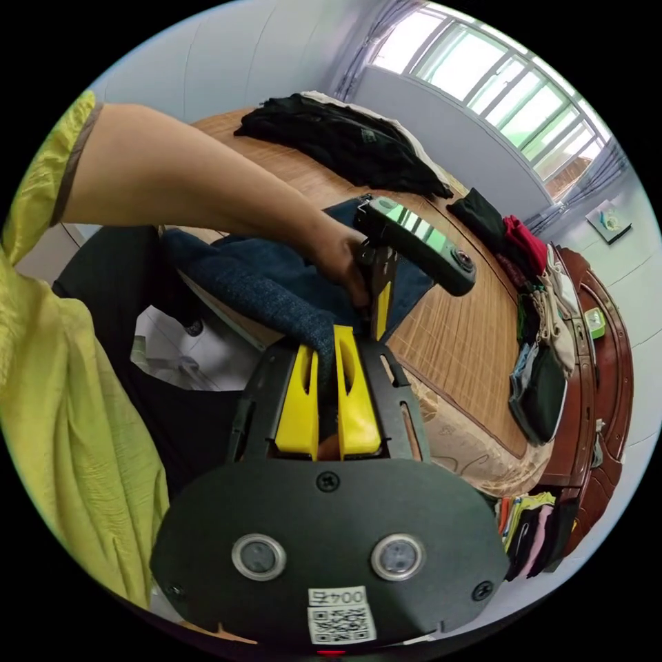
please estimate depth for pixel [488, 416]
0.529 m
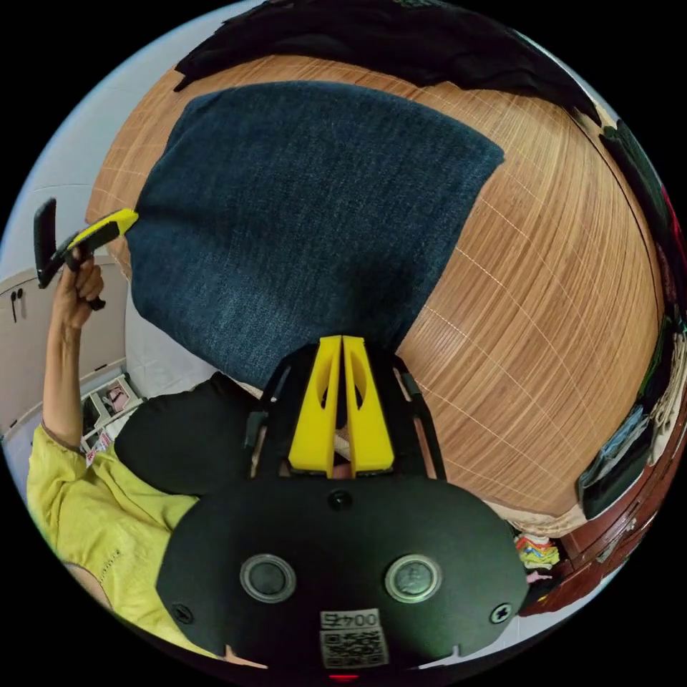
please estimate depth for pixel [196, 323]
0.201 m
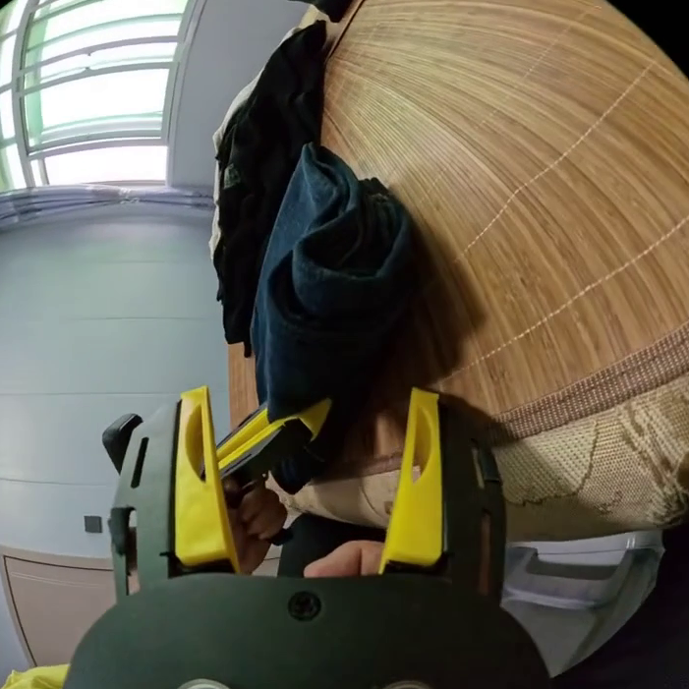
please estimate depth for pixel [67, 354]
1.543 m
